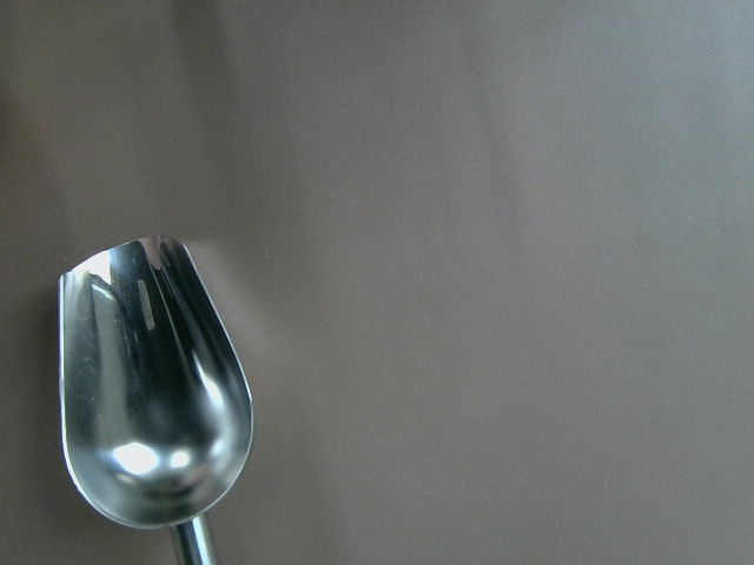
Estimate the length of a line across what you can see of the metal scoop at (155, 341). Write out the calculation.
Actual size ≈ 14.9 cm
Edge pixels: (154, 237), (158, 526)
Size in the image = √((158 - 154)² + (526 - 237)²) = 289 px
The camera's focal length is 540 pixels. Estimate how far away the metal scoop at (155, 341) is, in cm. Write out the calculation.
Distance from the camera = focal length · actual size / size in the image = 540 · 14.9 / 289 = 27.8 cm
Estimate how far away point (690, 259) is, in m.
0.304
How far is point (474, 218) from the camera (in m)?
0.303
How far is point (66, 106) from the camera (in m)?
0.302
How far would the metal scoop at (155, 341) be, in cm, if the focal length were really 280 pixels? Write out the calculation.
Distance from the camera = focal length · actual size / size in the image = 280 · 14.9 / 289 = 14.4 cm
